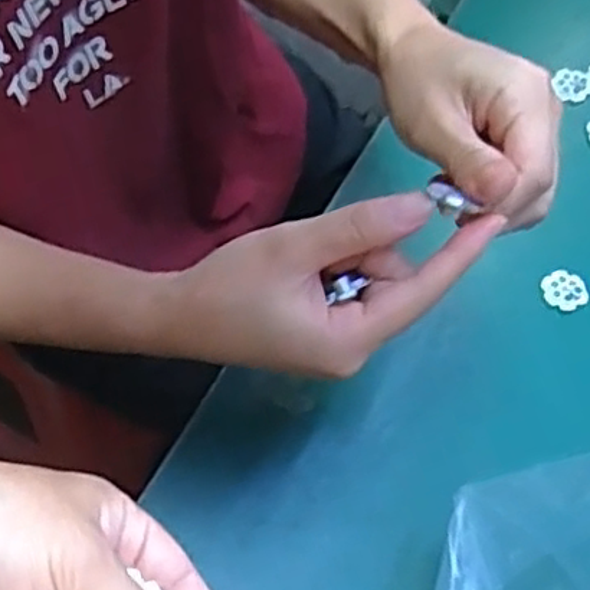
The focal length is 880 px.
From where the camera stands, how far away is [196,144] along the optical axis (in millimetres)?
547

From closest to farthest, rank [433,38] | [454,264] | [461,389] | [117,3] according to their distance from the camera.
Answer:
[454,264], [433,38], [117,3], [461,389]

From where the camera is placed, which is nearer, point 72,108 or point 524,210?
point 524,210

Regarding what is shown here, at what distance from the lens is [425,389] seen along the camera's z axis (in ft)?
1.659

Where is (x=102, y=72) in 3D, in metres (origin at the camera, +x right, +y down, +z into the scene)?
(-0.103, -0.119, 0.469)

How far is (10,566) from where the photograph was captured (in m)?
0.233

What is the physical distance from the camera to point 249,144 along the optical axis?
0.653 meters

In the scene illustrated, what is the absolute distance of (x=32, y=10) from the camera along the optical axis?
0.399m

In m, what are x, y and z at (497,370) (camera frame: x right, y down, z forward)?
(0.114, 0.044, 0.517)

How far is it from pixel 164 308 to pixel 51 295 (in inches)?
2.73

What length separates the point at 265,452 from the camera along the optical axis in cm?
48.5

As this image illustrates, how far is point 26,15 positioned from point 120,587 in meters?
0.271

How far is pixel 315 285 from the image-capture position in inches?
13.93

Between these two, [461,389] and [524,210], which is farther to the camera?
[461,389]

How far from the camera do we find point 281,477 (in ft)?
1.577

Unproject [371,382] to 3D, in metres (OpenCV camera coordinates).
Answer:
(0.043, 0.049, 0.503)

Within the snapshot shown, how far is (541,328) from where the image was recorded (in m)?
0.537

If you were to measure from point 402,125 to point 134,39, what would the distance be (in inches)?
6.54

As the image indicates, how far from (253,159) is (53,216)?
208 millimetres

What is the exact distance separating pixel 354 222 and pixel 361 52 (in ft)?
0.394

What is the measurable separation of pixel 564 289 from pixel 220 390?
0.710ft

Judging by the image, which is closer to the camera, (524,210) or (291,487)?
(524,210)

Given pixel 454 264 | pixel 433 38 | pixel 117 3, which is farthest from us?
pixel 117 3
